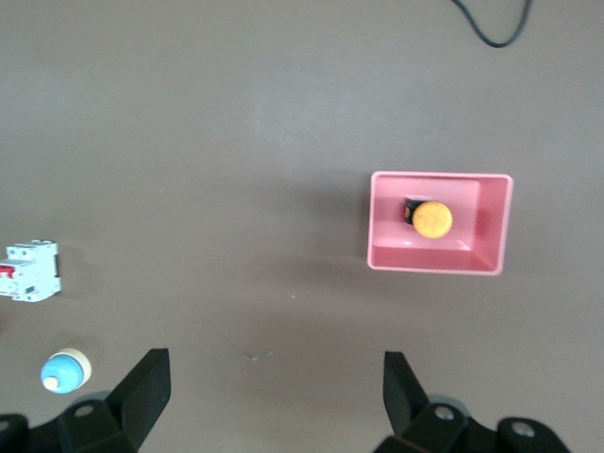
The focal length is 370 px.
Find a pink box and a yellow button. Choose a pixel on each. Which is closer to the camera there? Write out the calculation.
Pink box: pixel (477, 198), depth: about 44.6 cm
Yellow button: pixel (432, 217), depth: about 37.9 cm
Depths: 37.9 < 44.6
Closer: yellow button
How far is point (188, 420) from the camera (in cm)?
55.5
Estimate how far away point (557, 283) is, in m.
0.456
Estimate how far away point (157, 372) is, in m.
0.137
